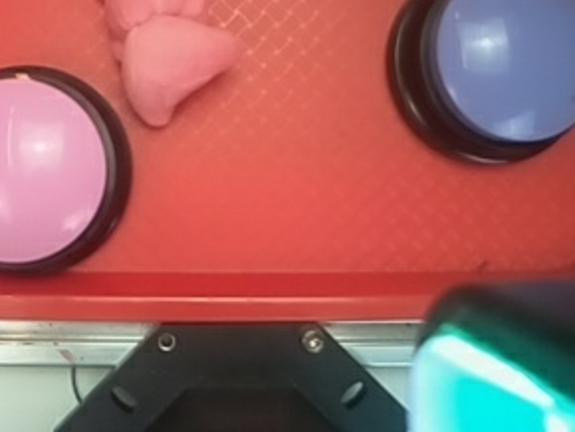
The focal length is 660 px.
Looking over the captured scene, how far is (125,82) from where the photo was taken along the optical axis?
0.251 m

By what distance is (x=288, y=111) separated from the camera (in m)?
0.290

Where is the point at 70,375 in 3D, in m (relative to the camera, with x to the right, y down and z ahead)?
(-0.092, 0.070, 0.277)

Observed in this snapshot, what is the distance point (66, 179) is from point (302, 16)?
128mm

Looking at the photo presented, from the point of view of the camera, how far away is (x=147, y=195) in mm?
280

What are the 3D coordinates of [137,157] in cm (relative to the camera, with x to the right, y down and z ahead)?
(-6.4, -2.5, 27.9)

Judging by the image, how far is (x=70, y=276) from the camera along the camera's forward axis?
0.271m

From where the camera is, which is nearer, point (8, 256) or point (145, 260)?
point (8, 256)

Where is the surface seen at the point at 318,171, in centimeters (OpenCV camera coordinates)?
(1.4, -1.9, 29.3)

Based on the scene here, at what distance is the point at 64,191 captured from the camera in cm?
23.8

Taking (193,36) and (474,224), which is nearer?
(193,36)

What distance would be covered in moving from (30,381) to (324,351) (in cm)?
12.6

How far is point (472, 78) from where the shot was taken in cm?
27.2

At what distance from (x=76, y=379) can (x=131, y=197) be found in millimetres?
82

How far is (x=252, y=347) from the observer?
0.276 m

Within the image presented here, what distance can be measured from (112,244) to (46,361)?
2.27 inches

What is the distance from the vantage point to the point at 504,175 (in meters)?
0.308

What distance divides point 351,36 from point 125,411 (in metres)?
0.187

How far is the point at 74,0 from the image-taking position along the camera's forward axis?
0.270 m

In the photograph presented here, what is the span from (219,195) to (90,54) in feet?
0.274
